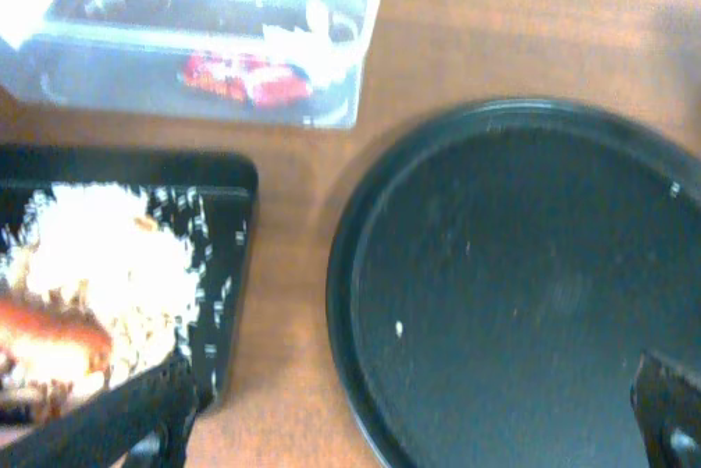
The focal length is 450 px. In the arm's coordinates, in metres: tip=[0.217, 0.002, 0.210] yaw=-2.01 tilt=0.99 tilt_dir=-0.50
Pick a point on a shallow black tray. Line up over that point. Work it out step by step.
Shallow black tray: at (17, 170)
Spot straight below the gripper: (383, 444)
Gap right in the image ≈ -0.284 m
Gap up in the image ≈ 0.177 m
Image right, in the arm's axes = (cos(yaw), sin(yaw)) = (cos(-2.01), sin(-2.01)) = (-0.425, -0.905)
Image up, in the arm's axes = (-sin(yaw), cos(yaw)) = (0.905, -0.425)
Move = gap right · image right + gap up · image up = -0.284 · (-0.425, -0.905) + 0.177 · (0.905, -0.425) = (0.281, 0.182) m
New position = tip + move = (0.217, 0.002) + (0.281, 0.182) = (0.498, 0.184) m
Length of the move = √(0.281² + 0.182²) = 0.335 m
Lined up before moving (within 0.02 m)? 0.335 ≥ 0.02, so no
